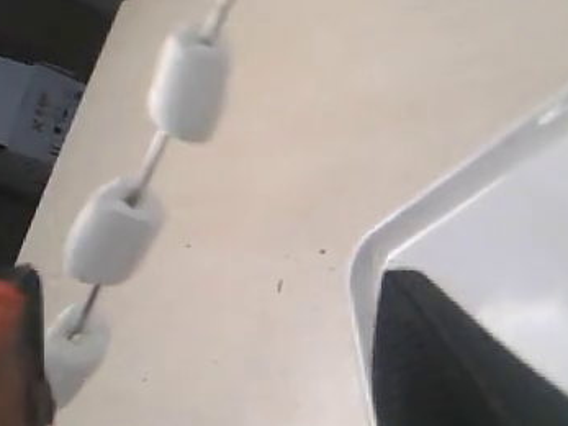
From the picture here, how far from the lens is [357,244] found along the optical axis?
0.498 metres

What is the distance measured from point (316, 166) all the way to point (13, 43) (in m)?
1.600

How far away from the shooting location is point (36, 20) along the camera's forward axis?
1.997 m

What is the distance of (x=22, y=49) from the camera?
195.7 centimetres

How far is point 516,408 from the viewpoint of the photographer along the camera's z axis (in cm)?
8.6

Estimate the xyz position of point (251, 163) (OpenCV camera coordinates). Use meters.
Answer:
(-0.026, -0.039, 0.638)

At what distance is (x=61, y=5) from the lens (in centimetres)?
204.1

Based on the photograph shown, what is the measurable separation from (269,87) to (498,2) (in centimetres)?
23.0

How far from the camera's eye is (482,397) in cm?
8.7

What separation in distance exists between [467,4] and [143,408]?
1.217 ft

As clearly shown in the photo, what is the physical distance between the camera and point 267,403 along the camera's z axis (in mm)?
507

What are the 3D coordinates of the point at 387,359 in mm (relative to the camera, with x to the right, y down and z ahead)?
(14, 20, 116)

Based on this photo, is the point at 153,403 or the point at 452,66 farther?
the point at 153,403

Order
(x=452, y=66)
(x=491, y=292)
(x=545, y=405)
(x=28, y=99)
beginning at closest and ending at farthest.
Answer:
(x=545, y=405)
(x=491, y=292)
(x=452, y=66)
(x=28, y=99)

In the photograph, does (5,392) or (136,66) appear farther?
(136,66)

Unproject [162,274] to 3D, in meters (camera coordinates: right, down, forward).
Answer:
(-0.101, 0.051, 0.681)

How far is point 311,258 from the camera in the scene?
0.528 meters

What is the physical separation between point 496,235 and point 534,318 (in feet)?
0.161

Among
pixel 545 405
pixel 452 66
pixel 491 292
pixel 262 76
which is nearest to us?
pixel 545 405

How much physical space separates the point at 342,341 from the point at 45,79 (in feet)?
4.978

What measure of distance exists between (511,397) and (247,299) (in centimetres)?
48.4

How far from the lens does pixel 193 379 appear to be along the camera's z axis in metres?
0.582

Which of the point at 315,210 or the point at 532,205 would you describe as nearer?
the point at 532,205
